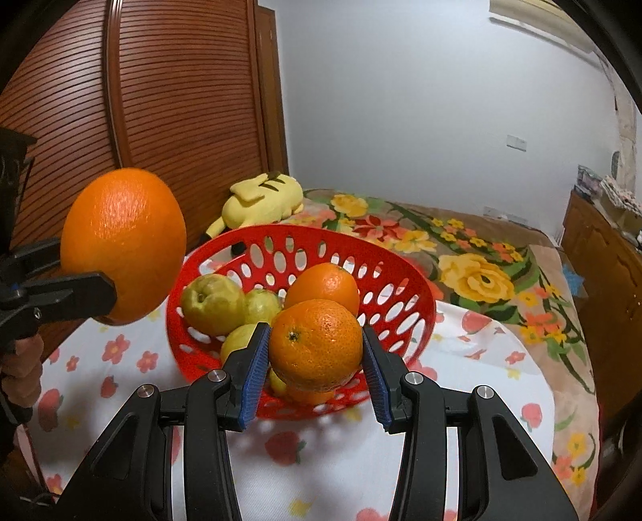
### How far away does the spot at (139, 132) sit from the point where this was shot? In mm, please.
574 mm

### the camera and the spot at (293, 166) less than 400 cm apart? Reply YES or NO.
YES

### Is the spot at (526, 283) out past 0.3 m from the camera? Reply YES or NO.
YES

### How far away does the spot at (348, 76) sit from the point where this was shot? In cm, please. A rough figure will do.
152 cm

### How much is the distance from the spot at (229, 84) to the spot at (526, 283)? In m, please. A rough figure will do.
1.47 m

